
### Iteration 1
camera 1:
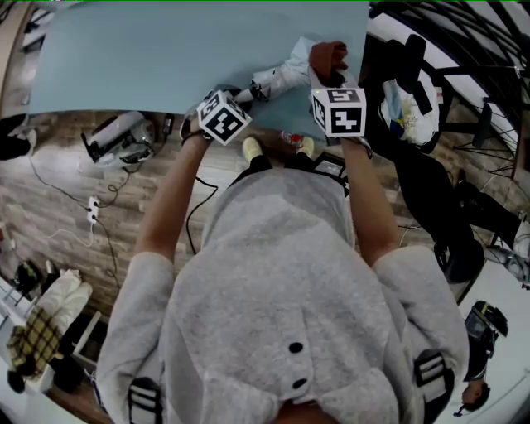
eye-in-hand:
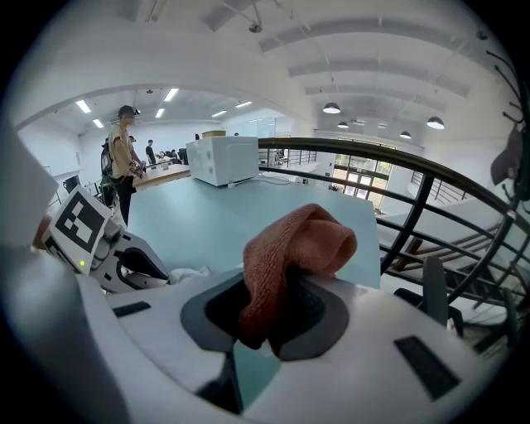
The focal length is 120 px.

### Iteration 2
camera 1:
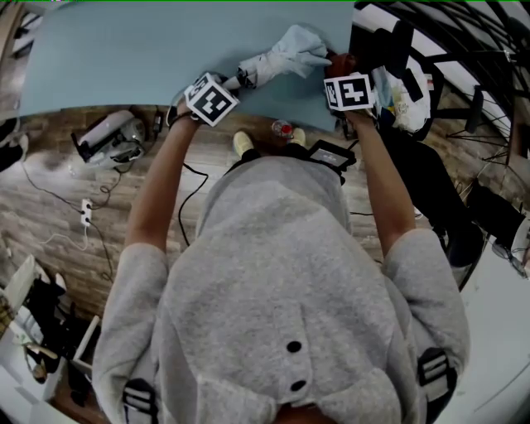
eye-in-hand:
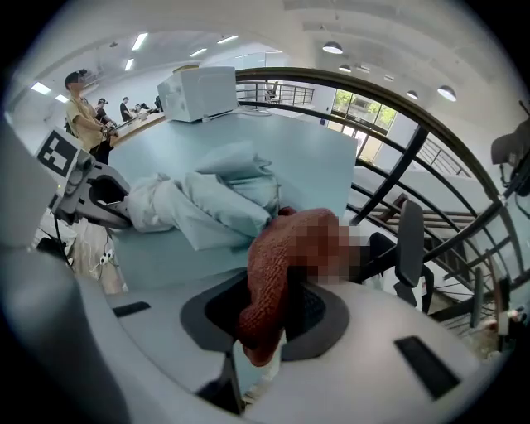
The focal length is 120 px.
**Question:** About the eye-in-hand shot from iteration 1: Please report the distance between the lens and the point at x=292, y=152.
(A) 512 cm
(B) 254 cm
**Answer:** A

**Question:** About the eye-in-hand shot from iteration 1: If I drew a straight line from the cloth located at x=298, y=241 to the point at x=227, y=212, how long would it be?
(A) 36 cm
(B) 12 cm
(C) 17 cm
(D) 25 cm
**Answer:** A

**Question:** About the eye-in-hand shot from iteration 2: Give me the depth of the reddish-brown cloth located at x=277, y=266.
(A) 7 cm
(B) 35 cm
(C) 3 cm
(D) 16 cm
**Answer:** A

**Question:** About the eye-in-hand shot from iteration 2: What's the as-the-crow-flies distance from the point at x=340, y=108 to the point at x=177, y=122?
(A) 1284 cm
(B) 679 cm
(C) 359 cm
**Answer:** B

